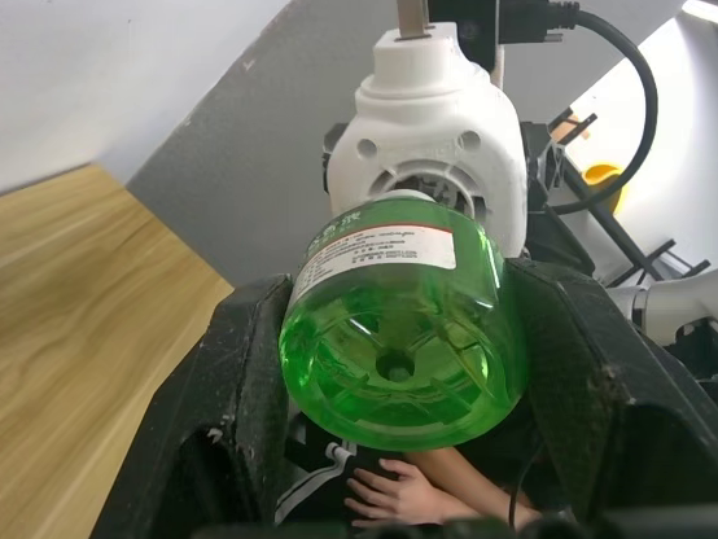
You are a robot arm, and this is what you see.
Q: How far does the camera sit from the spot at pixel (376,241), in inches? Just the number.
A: 3.6
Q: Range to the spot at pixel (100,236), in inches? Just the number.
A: 18.9
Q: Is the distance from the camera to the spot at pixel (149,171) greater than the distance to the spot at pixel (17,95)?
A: Yep.
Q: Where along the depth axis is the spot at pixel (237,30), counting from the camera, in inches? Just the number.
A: 23.1
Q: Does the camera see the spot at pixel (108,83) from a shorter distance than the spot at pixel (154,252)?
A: Yep.
